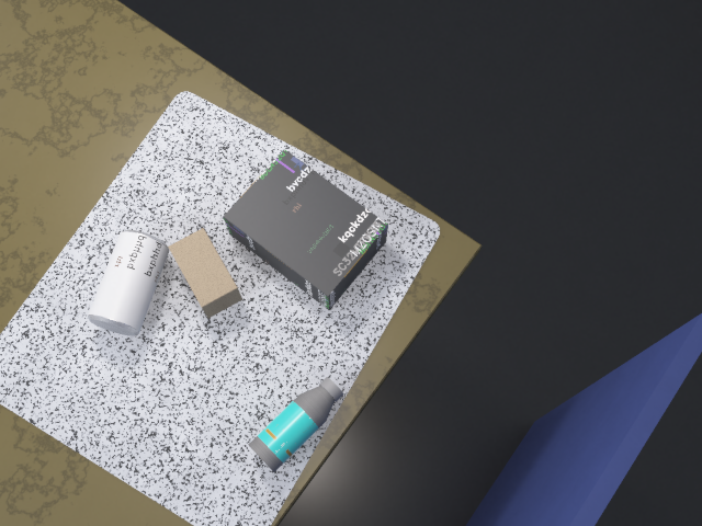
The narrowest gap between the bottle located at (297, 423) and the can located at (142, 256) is 19.7cm.
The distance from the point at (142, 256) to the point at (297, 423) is 28.3cm.
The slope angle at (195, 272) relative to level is 0 deg.
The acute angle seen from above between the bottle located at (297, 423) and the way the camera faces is 44 deg.
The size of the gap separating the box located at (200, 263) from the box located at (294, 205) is 2.7cm.
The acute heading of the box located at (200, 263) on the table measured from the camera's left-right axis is 60 deg.
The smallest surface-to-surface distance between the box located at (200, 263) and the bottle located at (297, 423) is 14.9cm.
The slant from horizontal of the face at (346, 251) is 0 deg.
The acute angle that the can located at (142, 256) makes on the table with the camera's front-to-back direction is 14 deg.
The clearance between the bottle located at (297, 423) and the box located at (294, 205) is 9.1cm.
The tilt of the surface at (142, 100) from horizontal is 0 deg.
